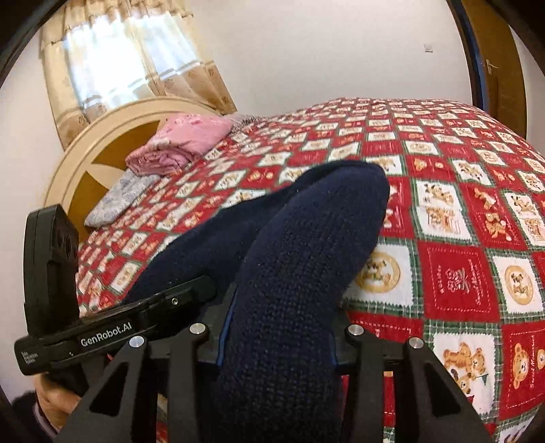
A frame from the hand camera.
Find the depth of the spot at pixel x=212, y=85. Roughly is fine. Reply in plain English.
The range from the camera to the spot at pixel x=212, y=85 is 143 cm.
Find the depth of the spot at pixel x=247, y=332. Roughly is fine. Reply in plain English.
The range from the camera to the spot at pixel x=247, y=332 is 8 cm.
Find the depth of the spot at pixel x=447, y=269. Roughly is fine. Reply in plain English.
The range from the camera to the spot at pixel x=447, y=269 is 16 cm.
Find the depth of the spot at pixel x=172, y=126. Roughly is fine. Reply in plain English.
The range from the camera to the spot at pixel x=172, y=126 is 100 cm.
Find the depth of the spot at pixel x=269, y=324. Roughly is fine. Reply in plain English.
The range from the camera to the spot at pixel x=269, y=324 is 8 cm.
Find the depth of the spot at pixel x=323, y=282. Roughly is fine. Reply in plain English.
The range from the camera to the spot at pixel x=323, y=282 is 9 cm.
